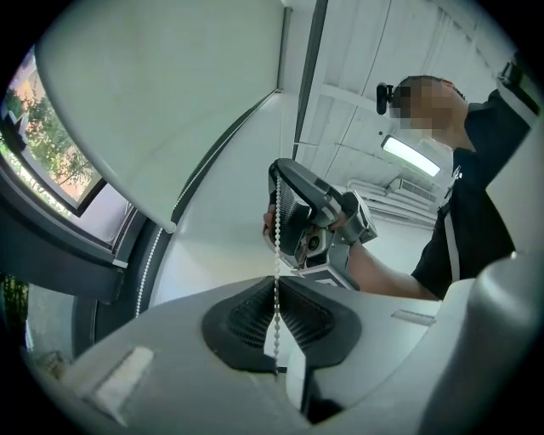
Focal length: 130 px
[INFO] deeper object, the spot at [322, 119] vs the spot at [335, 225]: The spot at [322, 119].
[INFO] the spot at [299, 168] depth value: 16 centimetres.
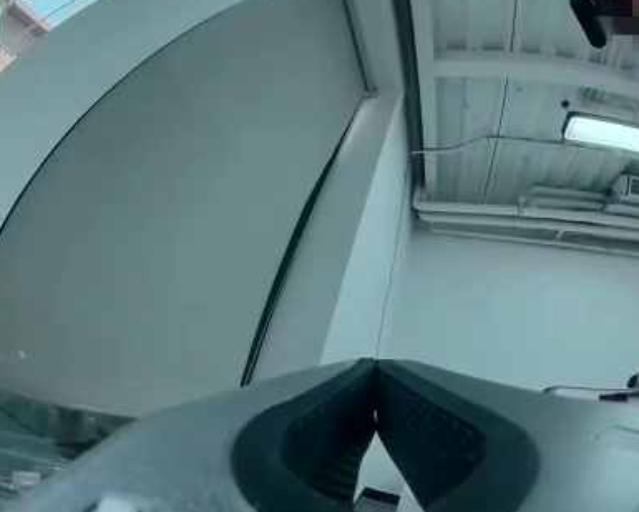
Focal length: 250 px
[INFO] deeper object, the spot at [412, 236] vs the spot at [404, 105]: The spot at [412, 236].
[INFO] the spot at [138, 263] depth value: 45 centimetres.
